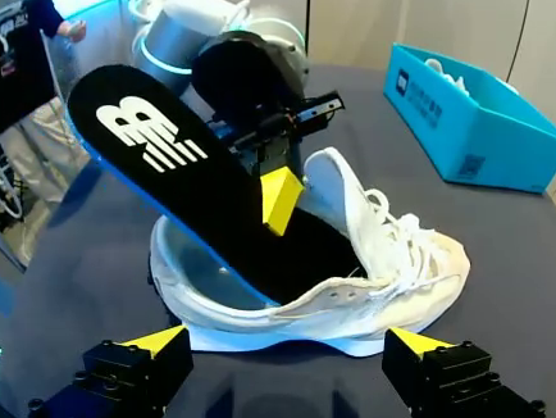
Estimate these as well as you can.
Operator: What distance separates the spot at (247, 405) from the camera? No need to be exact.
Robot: Roughly 18 cm from the viewpoint.
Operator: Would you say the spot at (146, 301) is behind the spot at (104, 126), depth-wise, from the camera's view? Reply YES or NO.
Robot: YES
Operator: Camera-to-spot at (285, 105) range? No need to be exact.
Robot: Somewhere near 21 cm.
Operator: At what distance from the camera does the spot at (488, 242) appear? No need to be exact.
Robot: Its depth is about 29 cm.
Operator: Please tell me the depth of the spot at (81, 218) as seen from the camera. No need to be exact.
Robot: The camera is 33 cm from the spot at (81, 218).
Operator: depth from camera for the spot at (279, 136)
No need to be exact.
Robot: Somewhere near 20 cm.
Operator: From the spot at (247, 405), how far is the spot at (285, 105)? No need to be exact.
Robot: Around 25 cm, point to point.
